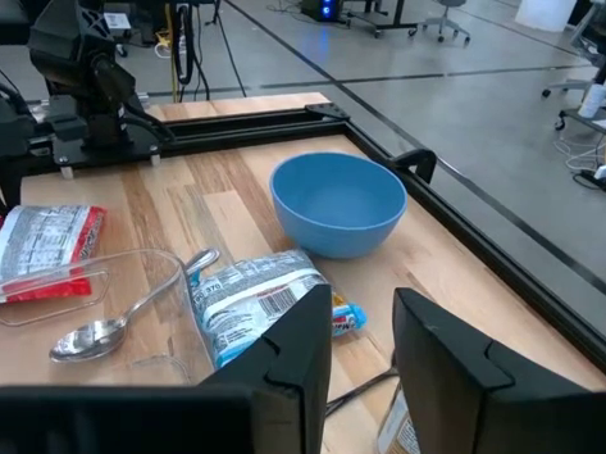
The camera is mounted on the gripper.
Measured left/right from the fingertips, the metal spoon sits 20.1 cm to the left.
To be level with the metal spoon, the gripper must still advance 18.5 cm.
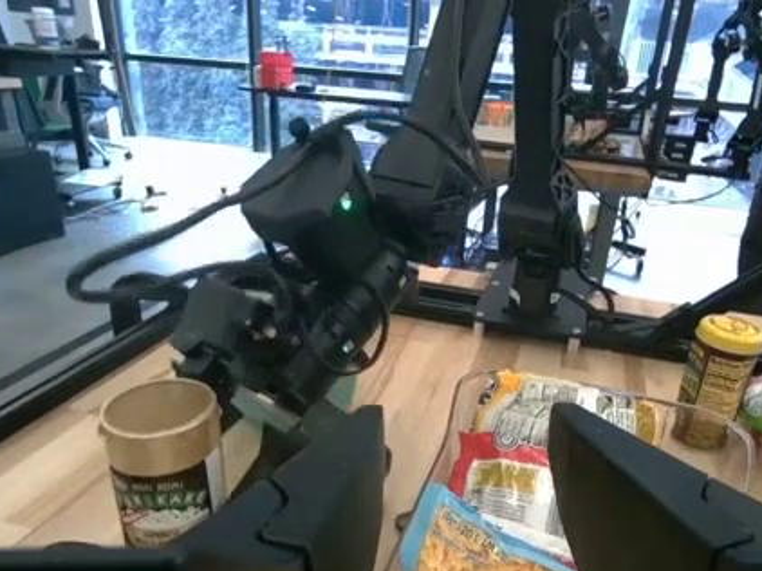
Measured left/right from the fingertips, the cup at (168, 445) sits 12.4 cm to the left.
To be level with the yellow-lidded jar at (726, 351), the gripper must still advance 32.6 cm.
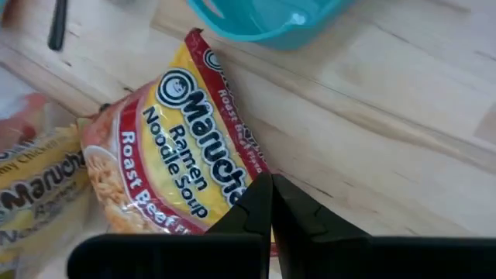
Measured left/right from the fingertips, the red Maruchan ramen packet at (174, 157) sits 5.0 cm to the left.
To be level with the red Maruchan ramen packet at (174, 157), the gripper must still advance 2.8 cm.
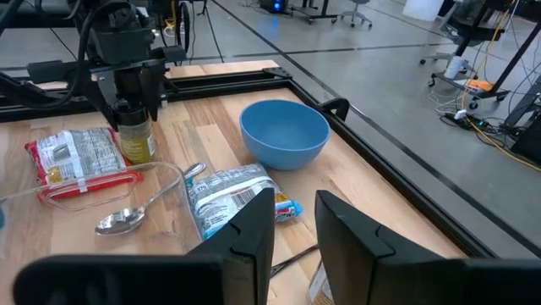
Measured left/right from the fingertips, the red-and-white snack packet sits 28.7 cm to the left.
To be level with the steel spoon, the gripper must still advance 19.1 cm.
